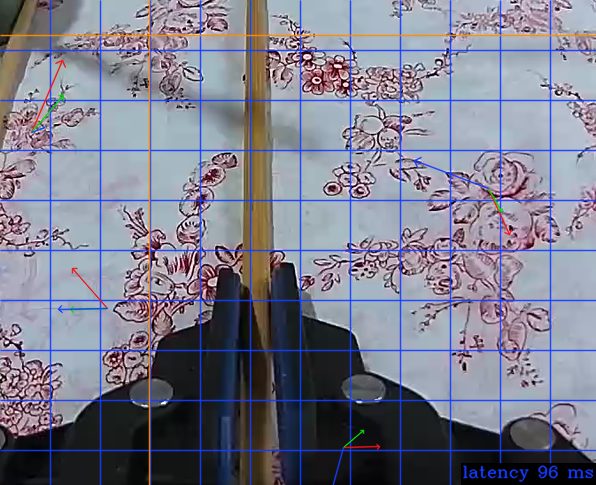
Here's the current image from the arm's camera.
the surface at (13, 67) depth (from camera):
7 inches
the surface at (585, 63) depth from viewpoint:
7 inches
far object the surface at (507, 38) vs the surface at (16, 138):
the surface at (507, 38)
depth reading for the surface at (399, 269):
6 inches
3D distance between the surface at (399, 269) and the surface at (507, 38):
4 inches
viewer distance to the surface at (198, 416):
3 inches
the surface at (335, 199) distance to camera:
6 inches
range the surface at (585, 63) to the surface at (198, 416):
7 inches
